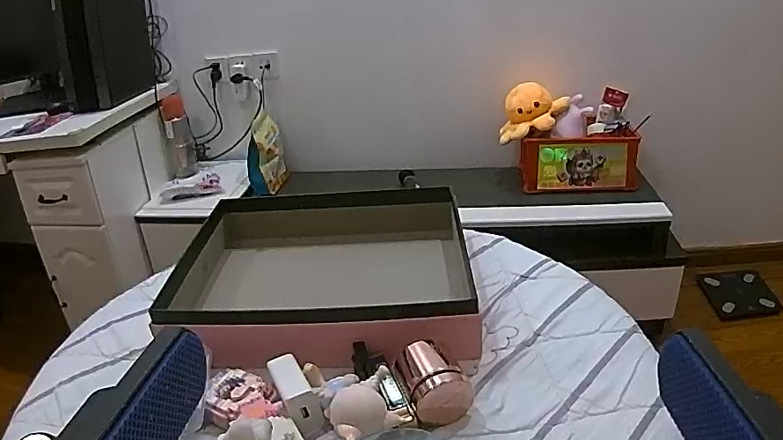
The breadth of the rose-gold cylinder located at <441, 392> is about 39 millimetres.
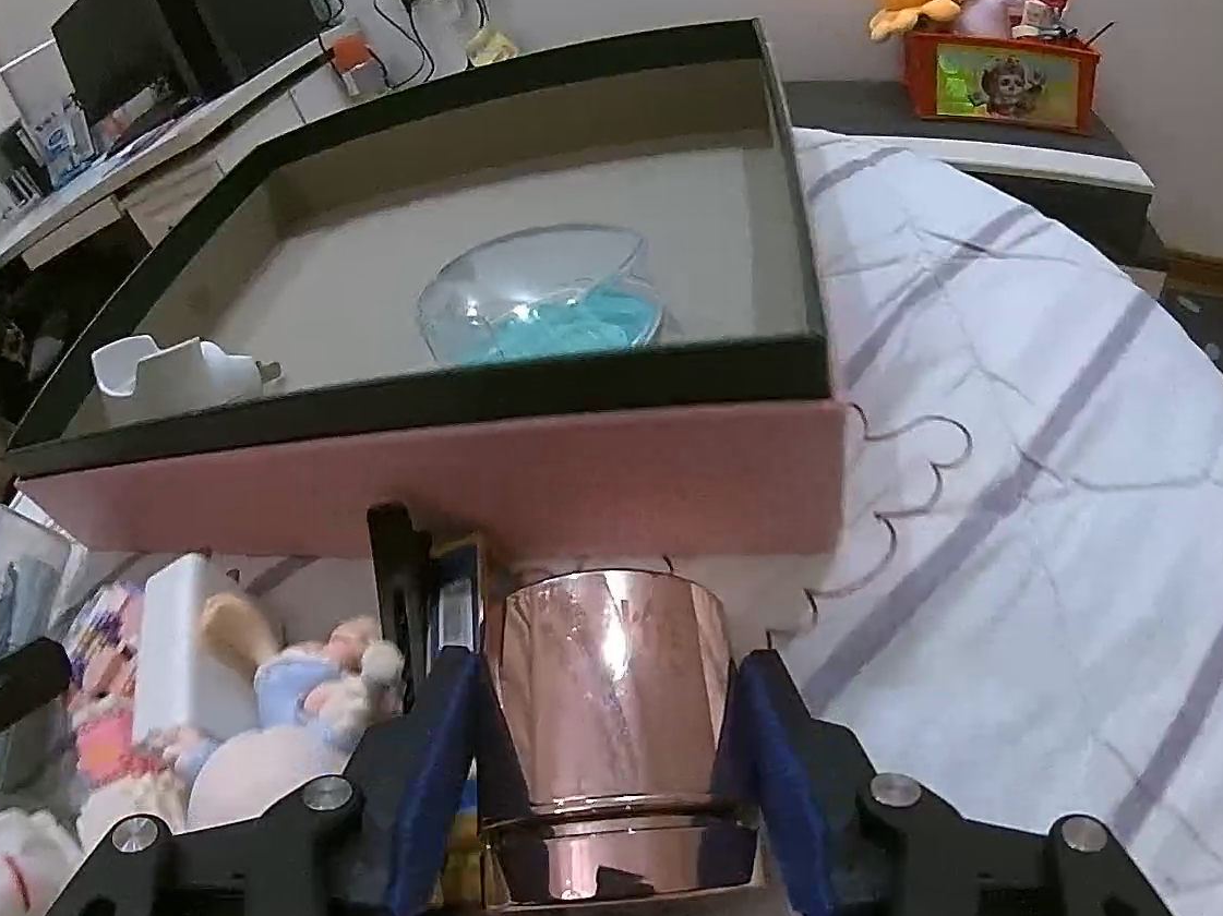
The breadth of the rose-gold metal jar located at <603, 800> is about 34 millimetres.
